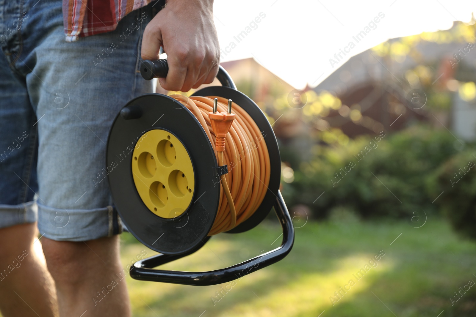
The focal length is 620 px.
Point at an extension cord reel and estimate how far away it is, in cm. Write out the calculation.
Position in the image: (184, 181)
Opposite edges: (144, 61), (220, 282)
Apparent size = sqrt((220 - 144)^2 + (282 - 61)^2) = 234 px
True size ≈ 36.8 cm
Distance from the camera = focal length * true size / apparent size = 620 * 36.8 / 234 = 97.5 cm
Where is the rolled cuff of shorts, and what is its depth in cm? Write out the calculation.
Position in the image: (78, 223)
Opposite edges: (38, 222), (122, 224)
Apparent size = sqrt((122 - 38)^2 + (224 - 222)^2) = 84 px
True size ≈ 13.3 cm
Distance from the camera = focal length * true size / apparent size = 620 * 13.3 / 84 = 98.2 cm
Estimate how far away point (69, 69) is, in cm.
96.7
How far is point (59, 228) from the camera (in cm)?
97.6
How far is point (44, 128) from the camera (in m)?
0.984
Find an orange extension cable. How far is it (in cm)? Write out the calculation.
Position in the image: (237, 161)
Opposite edges: (219, 97), (248, 217)
Apparent size = sqrt((248 - 219)^2 + (217 - 97)^2) = 123 px
True size ≈ 20.1 cm
Distance from the camera = focal length * true size / apparent size = 620 * 20.1 / 123 = 101.3 cm
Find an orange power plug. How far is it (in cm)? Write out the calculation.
Position in the image: (221, 124)
Opposite edges: (217, 99), (220, 151)
Apparent size = sqrt((220 - 217)^2 + (151 - 99)^2) = 52 px
True size ≈ 8.0 cm
Distance from the camera = focal length * true size / apparent size = 620 * 8.0 / 52 = 95.4 cm
